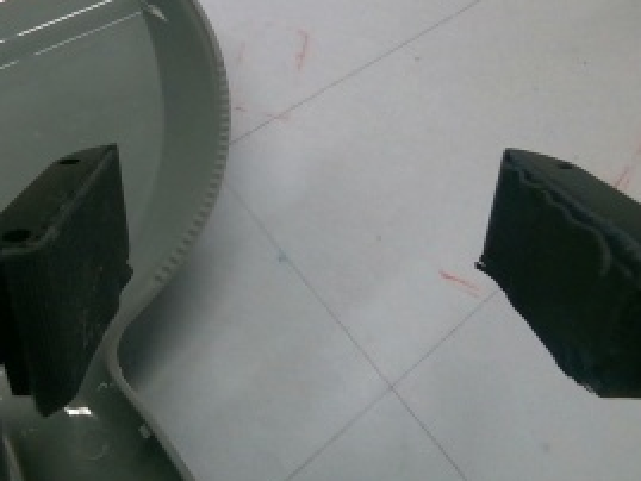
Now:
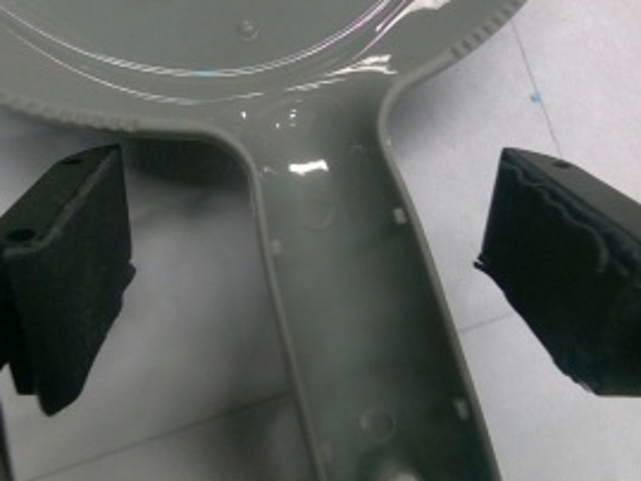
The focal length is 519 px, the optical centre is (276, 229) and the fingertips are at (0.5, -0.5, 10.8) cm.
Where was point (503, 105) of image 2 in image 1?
[258, 273]
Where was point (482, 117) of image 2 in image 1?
[243, 289]
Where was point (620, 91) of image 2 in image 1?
[347, 229]
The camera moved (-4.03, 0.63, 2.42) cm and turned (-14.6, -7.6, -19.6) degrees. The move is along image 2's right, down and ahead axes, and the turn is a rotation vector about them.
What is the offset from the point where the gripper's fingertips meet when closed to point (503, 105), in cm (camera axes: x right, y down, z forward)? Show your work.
Match in image 1: (258, 273)
Lens distortion: small
Without the rotation = (258, 273) rotated by (14.6, 7.6, 19.6) degrees = (335, 145)
Shift in x = 335 - 503 = -168 px
Pixels from centre = 335 - 276 = 59 px
Depth = (focal length * move right - pixels from centre * move ahead) / shift = (519 * (-4.03) - 59 * 2.42) / (-168) = (-2091.57 - 142.78) / (-168) = -2234.35 / (-168) = 13.3 cm
Right of the camera = (x - centre x) * depth / focal length = (503 - 276) * 13.3 / 519 = 5.8 cm
Down from the camera = (y - centre y) * depth / focal length = (105 - 229) * 13.3 / 519 = -3.2 cm
From the fingertips = (right, down, depth) - fingertips = (5.8, -3.2, 13.3) - (0.5, -0.5, 10.8) = (5.3, -2.7, 2.5) cm
Would closing now pinch that exact spot? no
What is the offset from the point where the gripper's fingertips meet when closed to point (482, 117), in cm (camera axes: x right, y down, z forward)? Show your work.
Match in image 1: (243, 289)
Lens distortion: small
Without the rotation = (243, 289) rotated by (14.6, 7.6, 19.6) degrees = (315, 156)
Shift in x = 315 - 482 = -167 px
Pixels from centre = 315 - 276 = 39 px
Depth = (focal length * move right - pixels from centre * move ahead) / shift = (519 * (-4.03) - 39 * 2.42) / (-167) = (-2091.57 - 94.38) / (-167) = -2185.95 / (-167) = 13.1 cm
Right of the camera = (x - centre x) * depth / focal length = (482 - 276) * 13.1 / 519 = 5.2 cm
Down from the camera = (y - centre y) * depth / focal length = (117 - 229) * 13.1 / 519 = -2.8 cm
From the fingertips = (right, down, depth) - fingertips = (5.2, -2.8, 13.1) - (0.5, -0.5, 10.8) = (4.7, -2.3, 2.3) cm
Would closing now pinch that exact spot? no
